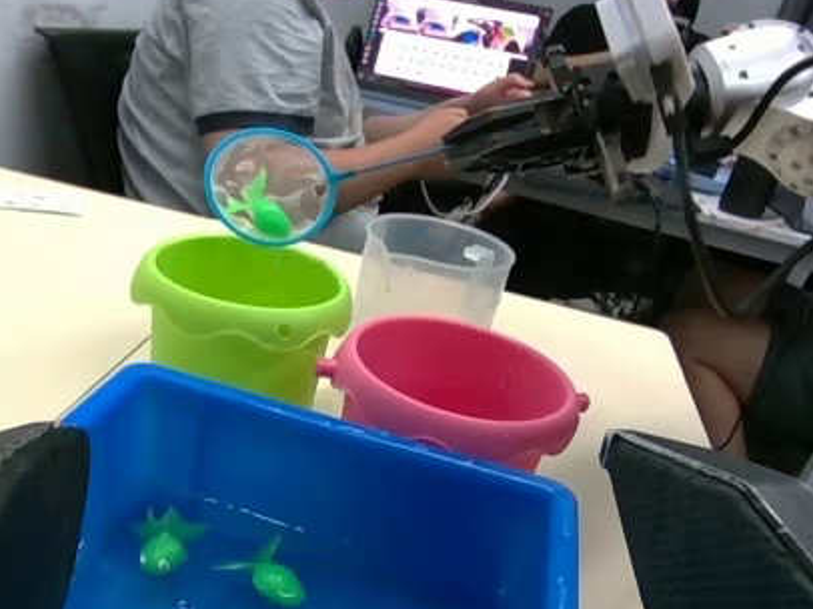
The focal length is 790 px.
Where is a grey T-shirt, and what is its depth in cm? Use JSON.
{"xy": [241, 49], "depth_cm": 86.2}
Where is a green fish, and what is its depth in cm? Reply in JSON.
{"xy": [165, 535], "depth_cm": 31.5}
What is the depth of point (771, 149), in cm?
39.3
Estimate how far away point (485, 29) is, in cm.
130.8
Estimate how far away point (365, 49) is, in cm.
139.9
